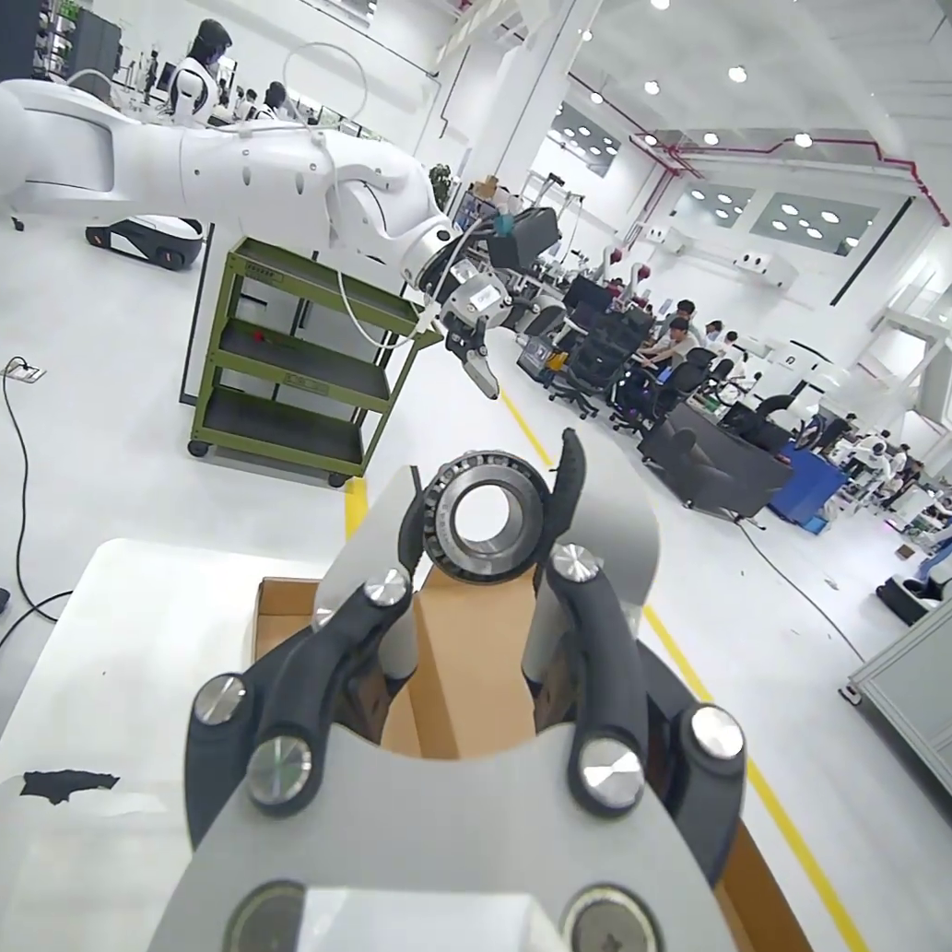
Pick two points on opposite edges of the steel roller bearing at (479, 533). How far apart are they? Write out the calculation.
Physical size: about 3.7 cm
Endpoints: (470, 581), (495, 452)
Apparent size = sqrt((495 - 470)^2 + (581 - 452)^2) = 131 px
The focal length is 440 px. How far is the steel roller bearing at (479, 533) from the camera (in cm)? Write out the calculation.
Distance from the camera = focal length * physical size / apparent size = 440 * 3.7 / 131 = 12.4 cm
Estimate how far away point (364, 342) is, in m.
1.814
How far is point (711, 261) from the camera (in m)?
6.304
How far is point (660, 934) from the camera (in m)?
0.043
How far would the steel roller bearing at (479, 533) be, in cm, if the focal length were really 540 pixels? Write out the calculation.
Distance from the camera = focal length * physical size / apparent size = 540 * 3.7 / 131 = 15.3 cm
